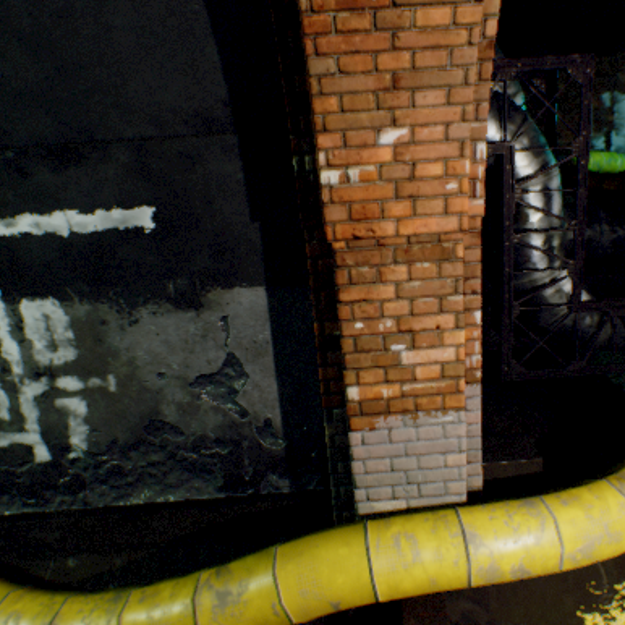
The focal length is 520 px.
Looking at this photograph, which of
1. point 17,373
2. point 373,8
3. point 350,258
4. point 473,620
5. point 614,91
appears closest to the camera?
point 373,8

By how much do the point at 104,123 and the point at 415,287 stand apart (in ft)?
6.43

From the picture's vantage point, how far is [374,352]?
2.75 metres

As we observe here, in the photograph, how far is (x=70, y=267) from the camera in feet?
11.2

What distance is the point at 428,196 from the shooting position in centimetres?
242

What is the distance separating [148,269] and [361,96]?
1846 mm

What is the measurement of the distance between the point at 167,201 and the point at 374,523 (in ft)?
7.27

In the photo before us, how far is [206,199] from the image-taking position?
3.19m

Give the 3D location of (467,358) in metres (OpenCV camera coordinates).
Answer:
(0.94, 0.27, 3.02)

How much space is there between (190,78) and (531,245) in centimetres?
292

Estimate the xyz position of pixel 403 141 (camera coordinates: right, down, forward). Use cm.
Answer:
(43, -78, 230)

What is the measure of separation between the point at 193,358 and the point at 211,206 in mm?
1041

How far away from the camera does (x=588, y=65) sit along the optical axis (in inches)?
146

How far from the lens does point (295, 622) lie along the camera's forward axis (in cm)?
284

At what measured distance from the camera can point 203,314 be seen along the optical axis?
348 cm

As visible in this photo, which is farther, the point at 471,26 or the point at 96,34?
the point at 96,34

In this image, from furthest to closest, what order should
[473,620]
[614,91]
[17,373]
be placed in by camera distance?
[614,91]
[17,373]
[473,620]

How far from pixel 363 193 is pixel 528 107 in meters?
11.5

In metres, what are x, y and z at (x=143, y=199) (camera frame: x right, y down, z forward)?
(-0.99, -0.68, 3.22)

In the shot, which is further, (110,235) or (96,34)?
(110,235)

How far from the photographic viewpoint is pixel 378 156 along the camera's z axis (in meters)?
2.34

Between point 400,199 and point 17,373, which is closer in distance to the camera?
point 400,199

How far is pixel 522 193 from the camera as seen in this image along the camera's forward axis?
159 inches
